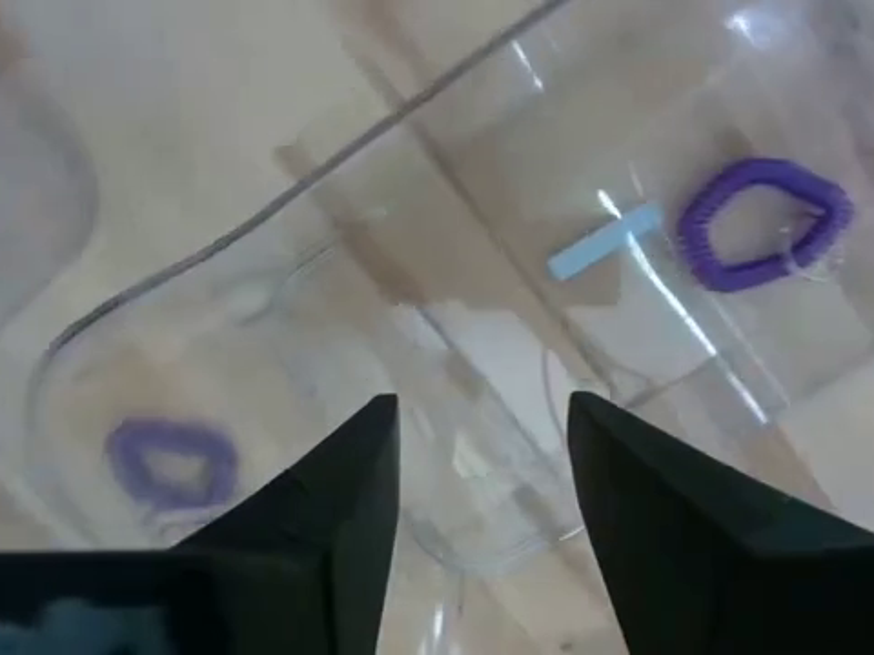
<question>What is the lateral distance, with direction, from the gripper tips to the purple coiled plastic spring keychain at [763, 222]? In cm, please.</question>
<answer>10.2 to the right</answer>
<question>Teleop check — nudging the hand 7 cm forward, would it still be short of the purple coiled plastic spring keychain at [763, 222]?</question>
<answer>Yes</answer>
